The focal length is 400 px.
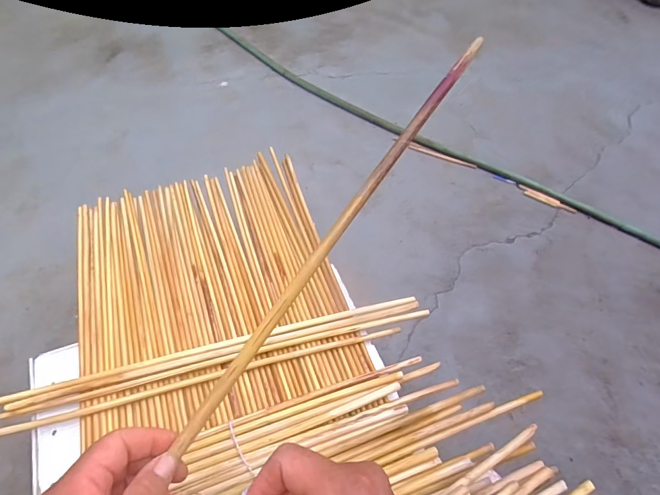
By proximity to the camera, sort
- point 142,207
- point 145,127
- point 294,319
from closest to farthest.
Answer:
point 294,319 → point 142,207 → point 145,127

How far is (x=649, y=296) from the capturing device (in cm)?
95.5

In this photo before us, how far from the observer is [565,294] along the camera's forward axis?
94.7 cm

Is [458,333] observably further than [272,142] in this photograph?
No

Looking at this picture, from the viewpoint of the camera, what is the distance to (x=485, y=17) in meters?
1.596

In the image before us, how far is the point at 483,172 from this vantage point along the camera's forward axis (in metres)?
1.138

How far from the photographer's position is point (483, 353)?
849 millimetres

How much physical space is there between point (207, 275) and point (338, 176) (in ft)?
1.964

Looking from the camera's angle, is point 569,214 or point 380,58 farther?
point 380,58

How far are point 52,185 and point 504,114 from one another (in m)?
1.321

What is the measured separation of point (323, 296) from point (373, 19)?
1.430m

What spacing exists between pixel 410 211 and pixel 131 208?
0.648m

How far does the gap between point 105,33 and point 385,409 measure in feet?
5.369

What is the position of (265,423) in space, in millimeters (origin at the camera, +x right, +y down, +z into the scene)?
(-77, 212, 484)

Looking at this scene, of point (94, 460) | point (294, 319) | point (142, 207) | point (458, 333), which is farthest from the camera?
point (458, 333)

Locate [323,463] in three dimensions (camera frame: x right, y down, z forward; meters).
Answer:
(-0.003, 0.115, 0.215)

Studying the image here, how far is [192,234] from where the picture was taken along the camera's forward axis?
0.653 metres

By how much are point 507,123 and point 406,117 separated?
0.319 m

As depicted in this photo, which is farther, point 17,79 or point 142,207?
point 17,79

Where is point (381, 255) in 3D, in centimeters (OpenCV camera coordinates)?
(12.2, 1.8, 95.2)

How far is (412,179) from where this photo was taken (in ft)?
3.609

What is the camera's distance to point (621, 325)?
91.5 cm

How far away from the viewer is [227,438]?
47.0cm
